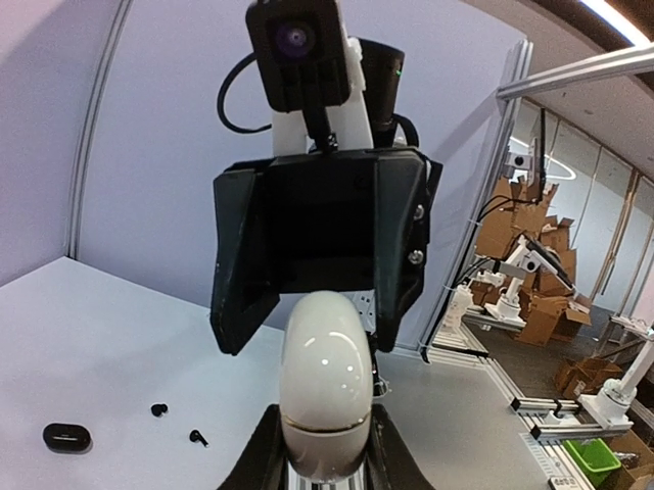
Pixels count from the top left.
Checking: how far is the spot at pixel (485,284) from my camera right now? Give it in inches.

Depth: 51.6 in.

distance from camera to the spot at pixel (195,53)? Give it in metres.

It's 0.727 m away.

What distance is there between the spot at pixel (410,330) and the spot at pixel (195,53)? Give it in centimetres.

roughly 90.4 cm

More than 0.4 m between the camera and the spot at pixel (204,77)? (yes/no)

Yes.

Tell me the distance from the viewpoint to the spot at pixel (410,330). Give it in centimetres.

It's about 90.4 cm away.

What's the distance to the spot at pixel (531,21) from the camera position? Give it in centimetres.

It's 213.1 cm away.

